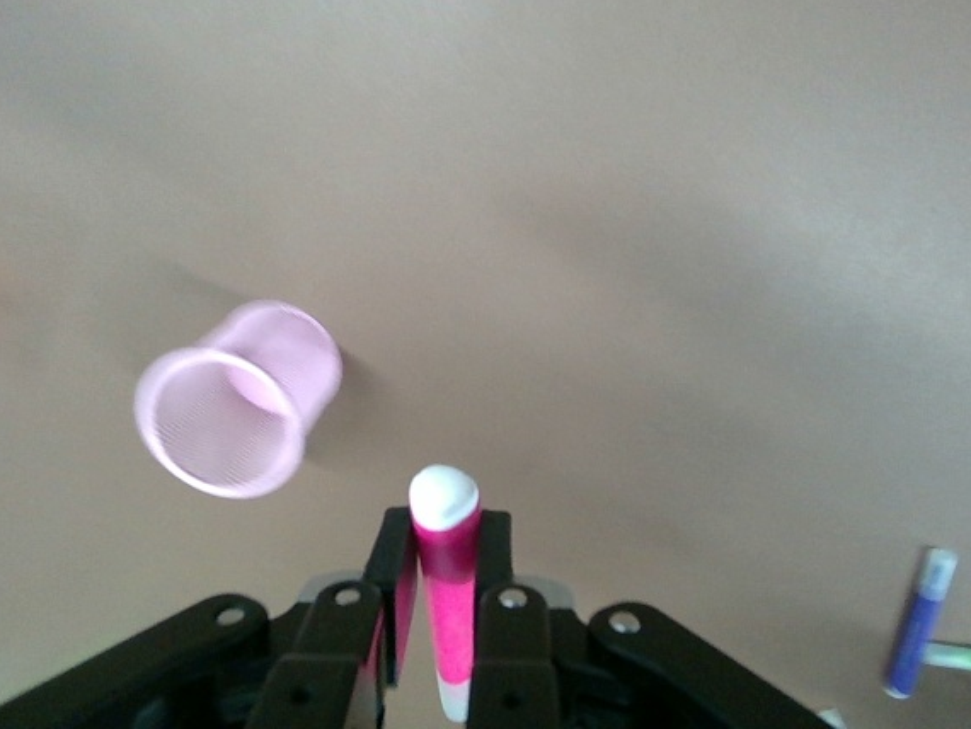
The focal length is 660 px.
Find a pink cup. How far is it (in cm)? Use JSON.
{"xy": [227, 406], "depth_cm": 43.7}
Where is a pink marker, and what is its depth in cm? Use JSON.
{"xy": [445, 508], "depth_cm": 14.0}
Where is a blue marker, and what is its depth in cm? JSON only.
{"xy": [937, 568], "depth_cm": 46.5}
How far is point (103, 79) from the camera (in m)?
0.40
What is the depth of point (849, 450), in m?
0.45
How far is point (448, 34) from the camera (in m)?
0.38
